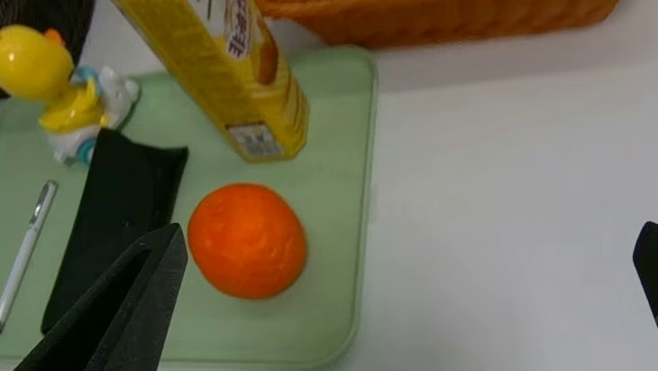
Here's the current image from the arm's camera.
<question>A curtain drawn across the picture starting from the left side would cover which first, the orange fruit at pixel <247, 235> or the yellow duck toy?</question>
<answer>the yellow duck toy</answer>
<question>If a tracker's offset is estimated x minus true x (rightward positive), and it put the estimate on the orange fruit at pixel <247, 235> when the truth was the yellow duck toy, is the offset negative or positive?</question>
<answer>positive</answer>
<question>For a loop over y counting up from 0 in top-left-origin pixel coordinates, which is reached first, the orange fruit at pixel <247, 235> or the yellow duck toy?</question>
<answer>the yellow duck toy</answer>
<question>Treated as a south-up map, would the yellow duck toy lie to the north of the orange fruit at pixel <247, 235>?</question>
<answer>no</answer>
